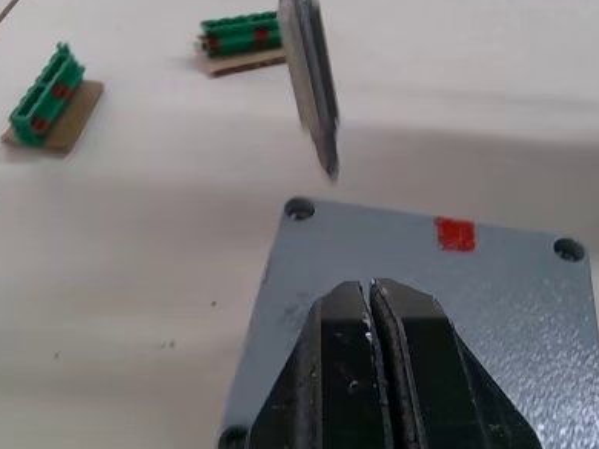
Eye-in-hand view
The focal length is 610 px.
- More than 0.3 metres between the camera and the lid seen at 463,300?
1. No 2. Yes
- 1
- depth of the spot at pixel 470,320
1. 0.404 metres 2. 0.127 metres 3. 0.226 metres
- 2
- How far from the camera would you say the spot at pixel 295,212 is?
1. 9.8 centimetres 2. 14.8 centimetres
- 2
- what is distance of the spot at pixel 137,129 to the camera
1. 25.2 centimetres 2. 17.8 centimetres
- 1
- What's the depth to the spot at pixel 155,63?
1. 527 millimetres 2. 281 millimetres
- 2
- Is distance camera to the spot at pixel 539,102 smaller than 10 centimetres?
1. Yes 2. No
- 2
